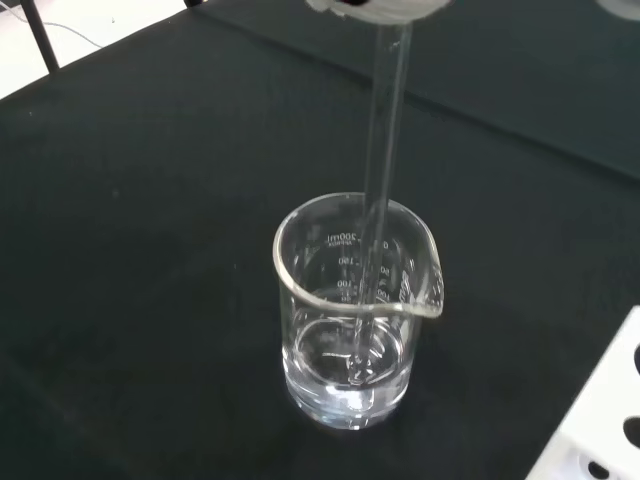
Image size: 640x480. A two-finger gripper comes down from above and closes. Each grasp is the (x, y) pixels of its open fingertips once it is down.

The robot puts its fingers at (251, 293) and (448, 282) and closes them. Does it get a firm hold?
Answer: Yes

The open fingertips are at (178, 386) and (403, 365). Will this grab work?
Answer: No

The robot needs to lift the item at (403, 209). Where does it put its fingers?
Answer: [[252, 284], [456, 301]]

